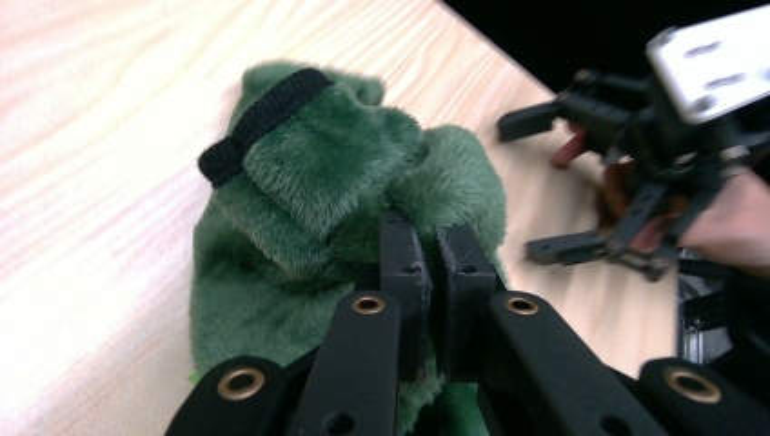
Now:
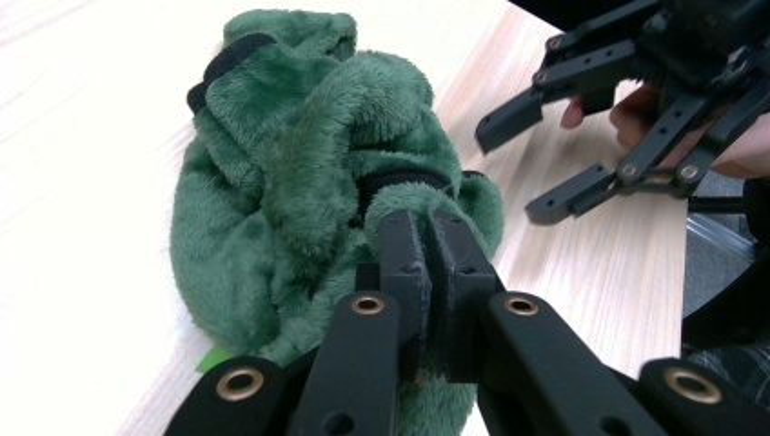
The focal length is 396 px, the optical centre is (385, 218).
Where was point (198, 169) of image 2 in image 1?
[203, 259]
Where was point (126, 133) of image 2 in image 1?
[112, 189]
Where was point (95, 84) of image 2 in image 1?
[79, 121]
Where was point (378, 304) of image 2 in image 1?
on the gripper
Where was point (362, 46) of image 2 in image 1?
[382, 105]
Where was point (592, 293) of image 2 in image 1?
hidden
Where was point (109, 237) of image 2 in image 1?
[80, 328]
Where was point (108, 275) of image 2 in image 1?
[73, 381]
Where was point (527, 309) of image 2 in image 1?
on the gripper
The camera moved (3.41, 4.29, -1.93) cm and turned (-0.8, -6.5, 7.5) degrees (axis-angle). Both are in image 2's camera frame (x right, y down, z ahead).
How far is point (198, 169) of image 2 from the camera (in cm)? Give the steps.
In image 1: (203, 259)
Lens distortion: small
With the camera's turn undone = (203, 259) rotated by (0.8, 6.5, -7.5) degrees = (261, 271)
Shift in y = 271 - 169 = 102 px
Pixels from centre = 271 - 218 = 53 px
Depth = (focal length * move down - pixels from centre * move ahead) / shift = (396 * 4.29 - 53 * (-1.93)) / 102 = (1698.84 - (-102.29)) / 102 = 1801.13 / 102 = 17.7 cm
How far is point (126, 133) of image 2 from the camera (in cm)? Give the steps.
In image 1: (112, 189)
Lens distortion: small
With the camera's turn undone = (112, 189) rotated by (0.8, 6.5, -7.5) degrees = (172, 216)
Shift in y = 216 - 133 = 83 px
Pixels from centre = 216 - 218 = -2 px
Depth = (focal length * move down - pixels from centre * move ahead) / shift = (396 * 4.29 - (-2) * (-1.93)) / 83 = (1698.84 - 3.86) / 83 = 1694.98 / 83 = 20.4 cm
